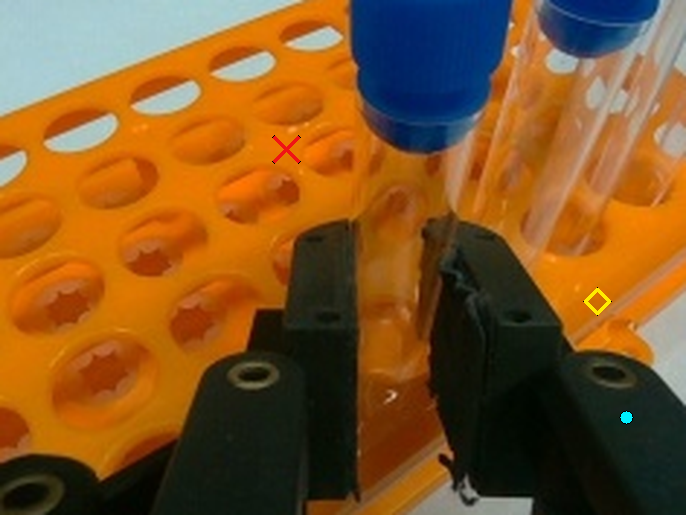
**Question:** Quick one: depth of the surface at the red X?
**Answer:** 14.4 centimetres or so.

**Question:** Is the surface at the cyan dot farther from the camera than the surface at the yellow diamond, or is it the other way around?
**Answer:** I think the surface at the yellow diamond.

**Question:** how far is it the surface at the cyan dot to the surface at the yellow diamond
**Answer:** Somewhere around 6.1 centimetres.

